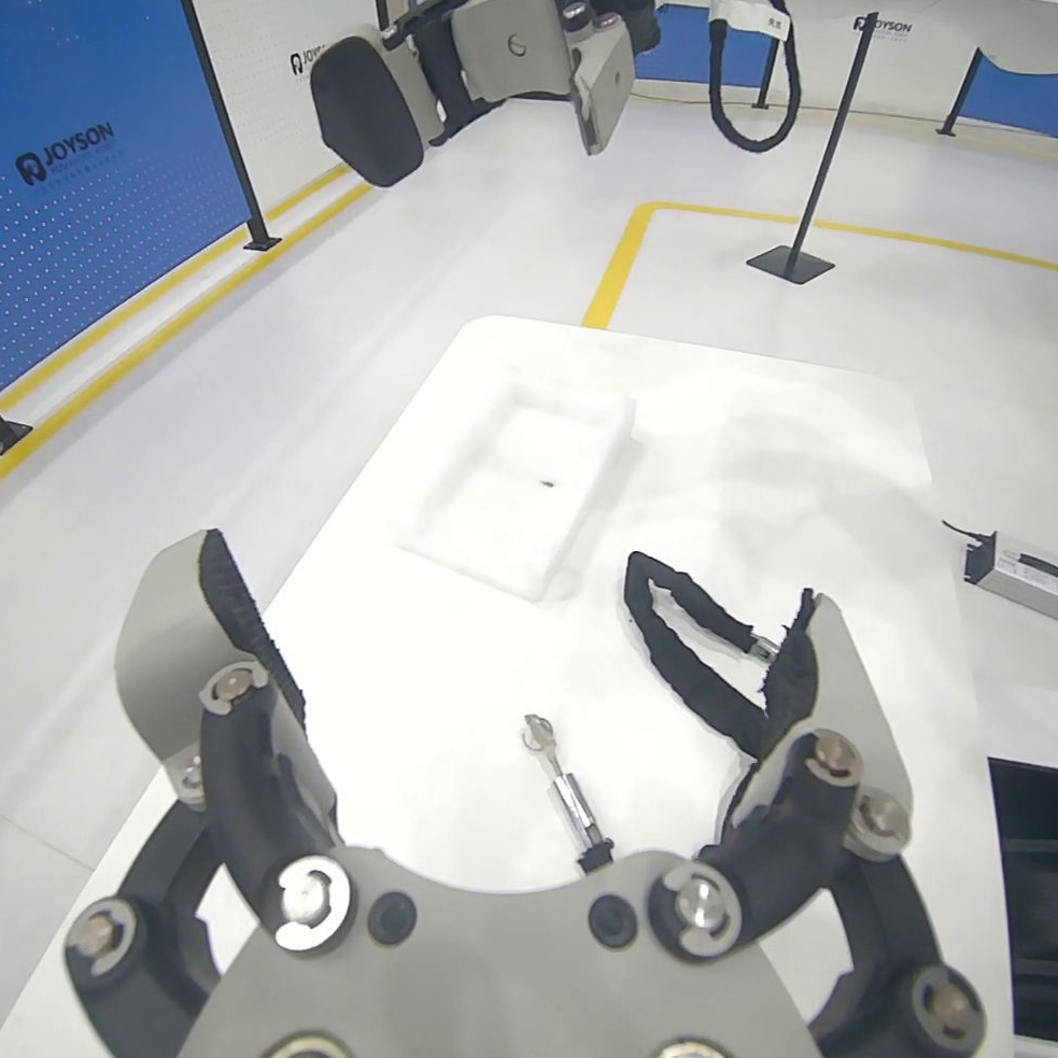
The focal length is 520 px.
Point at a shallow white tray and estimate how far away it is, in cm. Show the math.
Location: (505, 506)
Endpoints: (456, 439), (587, 510)
Span in pixels = √((587 - 456)² + (510 - 439)²) = 149 px
True span ≈ 15.8 cm
Depth = focal length · true span / span in pixels = 520 · 15.8 / 149 = 55.1 cm
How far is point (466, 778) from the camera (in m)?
0.372
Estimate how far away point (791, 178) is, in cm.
279.8
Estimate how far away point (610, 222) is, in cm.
249.1
